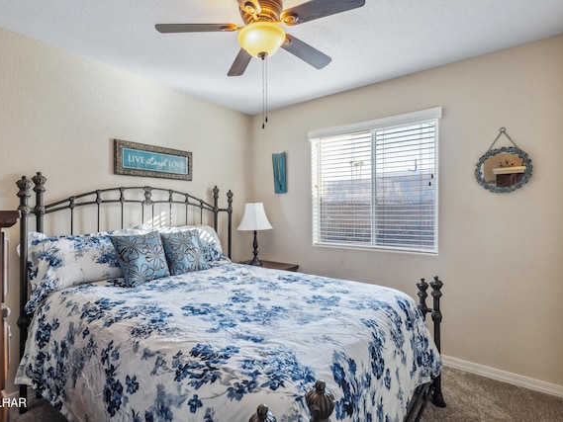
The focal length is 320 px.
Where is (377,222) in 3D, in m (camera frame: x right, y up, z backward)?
(0.93, -0.12, -3.15)

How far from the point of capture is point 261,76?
9.50 feet

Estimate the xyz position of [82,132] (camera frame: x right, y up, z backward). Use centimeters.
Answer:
(-158, 62, -250)

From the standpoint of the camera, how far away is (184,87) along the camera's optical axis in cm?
314

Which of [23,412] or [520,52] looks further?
[520,52]

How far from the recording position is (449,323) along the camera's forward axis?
2735mm

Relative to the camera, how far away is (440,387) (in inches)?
88.4

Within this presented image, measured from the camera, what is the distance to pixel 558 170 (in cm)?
230

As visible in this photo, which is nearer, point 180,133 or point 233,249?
point 180,133

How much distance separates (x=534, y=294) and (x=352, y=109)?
85.1 inches

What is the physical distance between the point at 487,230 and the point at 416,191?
24.9 inches

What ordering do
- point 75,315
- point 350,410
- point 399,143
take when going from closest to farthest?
point 350,410, point 75,315, point 399,143

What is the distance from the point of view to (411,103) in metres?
2.91

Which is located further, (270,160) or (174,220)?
(270,160)

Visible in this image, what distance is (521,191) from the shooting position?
7.97 feet

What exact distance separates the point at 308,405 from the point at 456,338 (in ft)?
7.75

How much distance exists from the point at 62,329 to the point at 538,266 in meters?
3.11

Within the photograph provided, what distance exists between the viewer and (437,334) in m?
2.13

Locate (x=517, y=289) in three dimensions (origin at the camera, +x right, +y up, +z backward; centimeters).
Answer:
(176, -58, -245)

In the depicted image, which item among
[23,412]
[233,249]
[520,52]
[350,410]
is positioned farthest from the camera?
[233,249]

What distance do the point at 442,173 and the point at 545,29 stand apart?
1.14m

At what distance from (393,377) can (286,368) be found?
26.1 inches

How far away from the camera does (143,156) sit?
2904 mm
